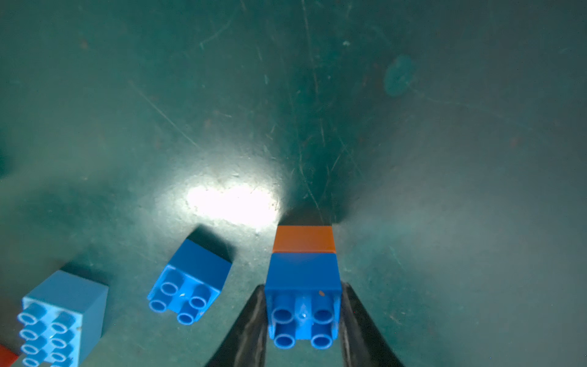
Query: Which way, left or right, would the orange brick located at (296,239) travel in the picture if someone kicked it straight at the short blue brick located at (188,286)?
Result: left
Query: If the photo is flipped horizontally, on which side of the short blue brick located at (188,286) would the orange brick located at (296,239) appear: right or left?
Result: left
